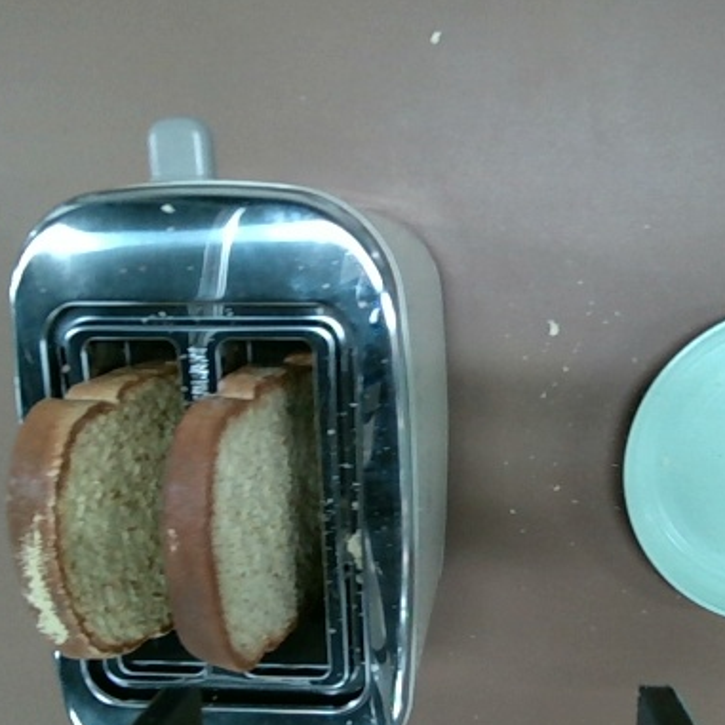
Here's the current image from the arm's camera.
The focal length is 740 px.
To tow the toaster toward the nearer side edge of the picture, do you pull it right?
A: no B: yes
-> A
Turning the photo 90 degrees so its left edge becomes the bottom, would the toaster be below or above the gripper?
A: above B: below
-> B
